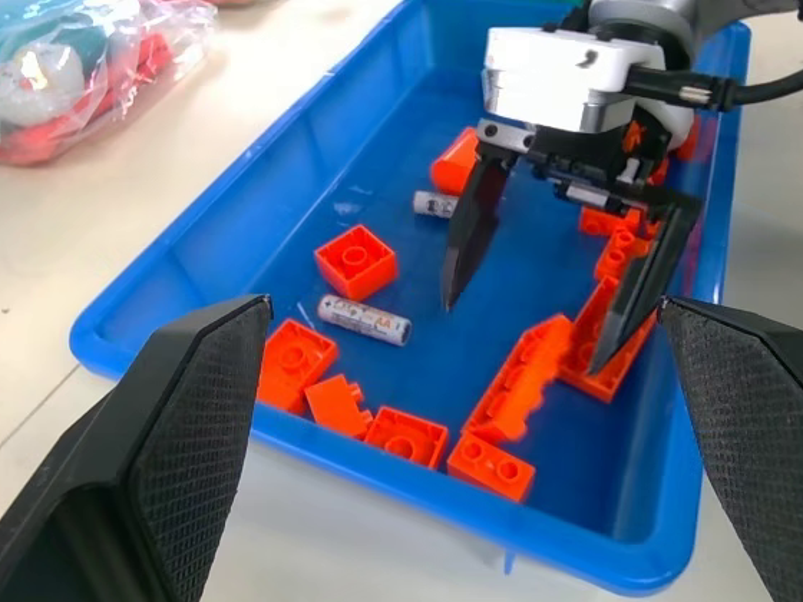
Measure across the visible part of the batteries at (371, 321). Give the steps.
Physical size: about 4.7 cm
Edges: (318, 304), (408, 334)
Size in the image = sqrt((408 - 318)^2 + (334 - 304)^2) = 95 px
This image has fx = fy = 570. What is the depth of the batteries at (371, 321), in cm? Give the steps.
Depth = focal length * physical size / size in the image = 570 * 4.7 / 95 = 28.2 cm
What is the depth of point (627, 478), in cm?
20.9
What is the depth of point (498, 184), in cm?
27.3
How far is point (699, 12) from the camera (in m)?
0.226
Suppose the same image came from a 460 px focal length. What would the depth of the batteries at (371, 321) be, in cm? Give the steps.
Depth = focal length * physical size / size in the image = 460 * 4.7 / 95 = 22.8 cm
